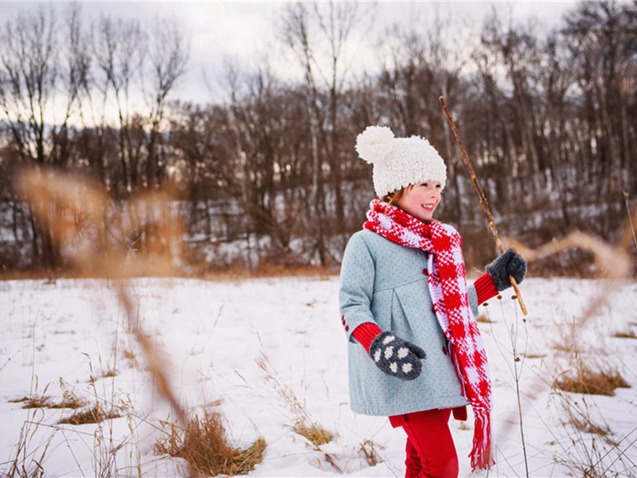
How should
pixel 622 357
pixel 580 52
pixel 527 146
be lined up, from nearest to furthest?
pixel 622 357
pixel 580 52
pixel 527 146

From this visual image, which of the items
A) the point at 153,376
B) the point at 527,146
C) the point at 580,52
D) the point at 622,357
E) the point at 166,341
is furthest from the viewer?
the point at 527,146

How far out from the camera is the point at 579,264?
11328 mm

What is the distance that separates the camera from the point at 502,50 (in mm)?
19578

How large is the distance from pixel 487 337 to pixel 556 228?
13.1m

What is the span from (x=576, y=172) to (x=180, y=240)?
24563mm

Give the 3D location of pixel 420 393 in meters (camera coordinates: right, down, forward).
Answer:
(0.37, 0.56, 1.52)

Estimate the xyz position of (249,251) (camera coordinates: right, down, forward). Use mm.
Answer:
(-3113, 558, 18703)

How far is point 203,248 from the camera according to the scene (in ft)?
63.3

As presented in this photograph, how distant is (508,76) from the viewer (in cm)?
2112

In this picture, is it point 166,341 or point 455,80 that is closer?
point 166,341

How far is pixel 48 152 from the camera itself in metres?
19.7

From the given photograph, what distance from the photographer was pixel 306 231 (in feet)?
57.1

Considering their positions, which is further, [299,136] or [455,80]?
[299,136]

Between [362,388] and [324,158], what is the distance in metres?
21.2

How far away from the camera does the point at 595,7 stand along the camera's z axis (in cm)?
1823

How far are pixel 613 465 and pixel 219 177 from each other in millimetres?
23214

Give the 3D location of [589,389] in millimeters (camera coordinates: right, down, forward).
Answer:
(2117, 1172, 3230)

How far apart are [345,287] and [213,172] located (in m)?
24.3

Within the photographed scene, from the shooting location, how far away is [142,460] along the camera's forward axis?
2.29 metres

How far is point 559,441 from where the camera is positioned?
2.48 meters

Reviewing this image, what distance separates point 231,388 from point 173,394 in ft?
1.96

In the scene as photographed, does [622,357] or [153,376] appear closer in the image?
[153,376]
